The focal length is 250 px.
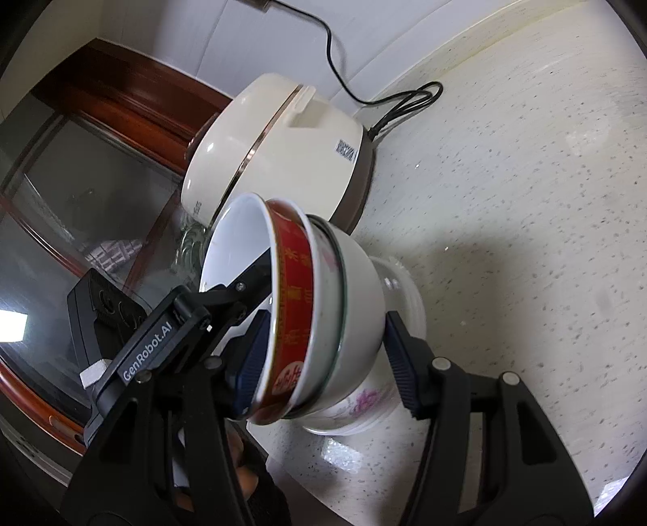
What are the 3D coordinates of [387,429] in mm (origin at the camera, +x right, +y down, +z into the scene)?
(46, 129, 155)

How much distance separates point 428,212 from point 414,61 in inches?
12.08

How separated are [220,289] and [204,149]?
20.4 cm

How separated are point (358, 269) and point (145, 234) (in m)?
0.596

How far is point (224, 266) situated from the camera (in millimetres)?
163

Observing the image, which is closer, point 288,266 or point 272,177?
point 288,266

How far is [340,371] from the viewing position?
0.094 meters

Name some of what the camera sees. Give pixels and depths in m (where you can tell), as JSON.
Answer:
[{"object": "top bowl", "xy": [289, 308], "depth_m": 0.081}, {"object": "wood-framed glass door", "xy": [81, 202]}, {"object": "white rice cooker", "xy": [283, 154], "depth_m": 0.262}]

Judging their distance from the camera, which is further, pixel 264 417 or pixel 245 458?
pixel 245 458

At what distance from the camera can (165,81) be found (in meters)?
0.358

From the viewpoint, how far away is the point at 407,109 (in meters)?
0.320

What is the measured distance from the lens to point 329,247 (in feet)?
0.334

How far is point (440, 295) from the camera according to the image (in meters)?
0.177

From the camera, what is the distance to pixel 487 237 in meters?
0.160

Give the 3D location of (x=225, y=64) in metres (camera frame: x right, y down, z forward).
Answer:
(-0.207, -0.401, 0.368)

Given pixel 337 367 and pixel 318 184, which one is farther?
pixel 318 184

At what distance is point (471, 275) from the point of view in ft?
0.527

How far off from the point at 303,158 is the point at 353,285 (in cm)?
21.8
